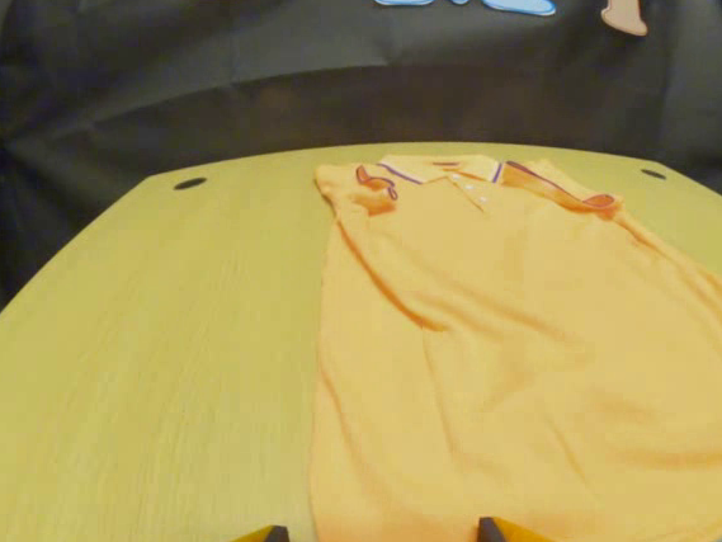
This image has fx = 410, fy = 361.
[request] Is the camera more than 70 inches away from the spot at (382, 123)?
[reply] Nope.
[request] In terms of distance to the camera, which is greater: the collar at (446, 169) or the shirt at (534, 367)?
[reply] The collar is deeper.
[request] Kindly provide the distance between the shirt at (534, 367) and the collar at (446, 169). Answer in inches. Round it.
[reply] Roughly 17 inches.
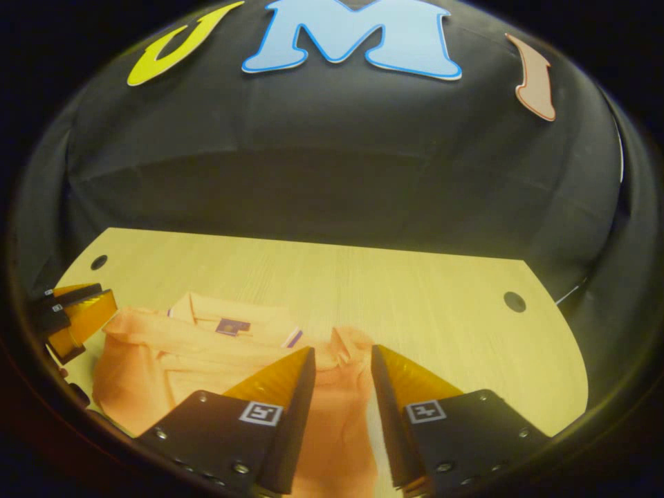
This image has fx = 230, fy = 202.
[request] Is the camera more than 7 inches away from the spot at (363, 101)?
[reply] Yep.
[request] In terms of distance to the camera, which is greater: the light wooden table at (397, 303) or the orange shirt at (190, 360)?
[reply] The light wooden table is deeper.
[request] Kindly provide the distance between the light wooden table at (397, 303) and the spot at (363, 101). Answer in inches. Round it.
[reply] Roughly 13 inches.
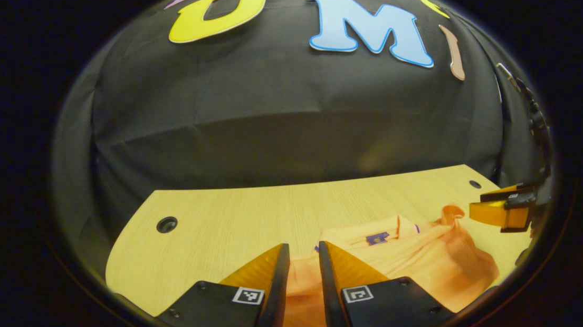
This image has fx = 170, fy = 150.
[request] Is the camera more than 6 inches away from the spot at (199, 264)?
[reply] Yep.
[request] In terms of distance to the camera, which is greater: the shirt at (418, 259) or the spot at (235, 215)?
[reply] The spot at (235, 215) is deeper.
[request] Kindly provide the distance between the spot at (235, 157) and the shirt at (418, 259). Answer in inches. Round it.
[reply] Roughly 18 inches.
